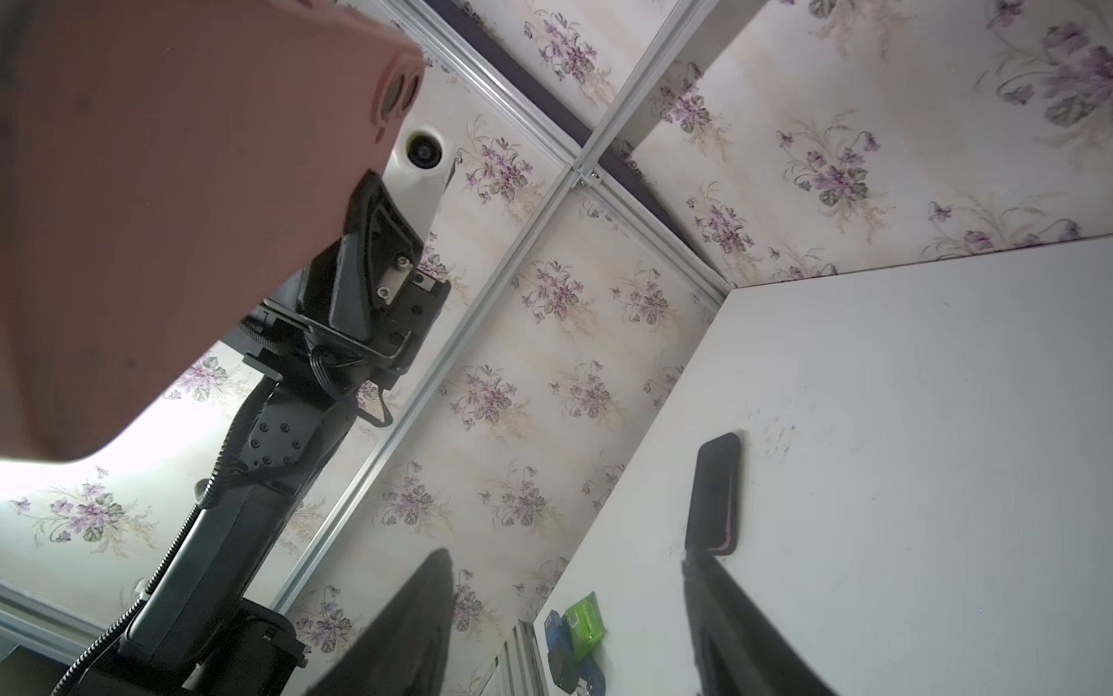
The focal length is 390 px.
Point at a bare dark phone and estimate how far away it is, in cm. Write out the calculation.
Pixel: (713, 513)
Edge pixels: (692, 490), (738, 495)
Apparent size = √((738 − 692)² + (495 − 490)²) = 46 px
Actual size ≈ 6.2 cm
Depth = focal length × actual size ÷ apparent size = 390 × 6.2 ÷ 46 = 52.6 cm
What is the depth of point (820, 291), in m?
0.571
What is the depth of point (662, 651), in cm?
45.3
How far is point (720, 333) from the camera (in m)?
0.724
